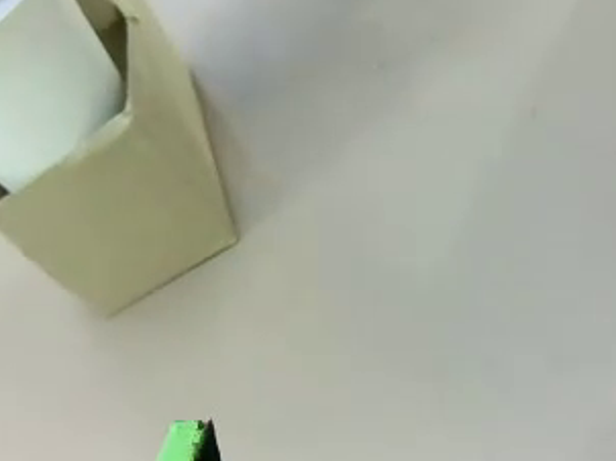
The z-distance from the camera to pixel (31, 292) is 40.6 centimetres.
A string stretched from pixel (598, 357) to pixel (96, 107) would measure 22.3 centimetres.
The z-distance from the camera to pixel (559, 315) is 26.4 centimetres.
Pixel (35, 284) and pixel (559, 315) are 29.0 centimetres apart.
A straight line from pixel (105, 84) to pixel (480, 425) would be 20.6 centimetres long.
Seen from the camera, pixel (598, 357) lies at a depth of 24.7 centimetres.
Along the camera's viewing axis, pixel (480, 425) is 25.2 centimetres out.
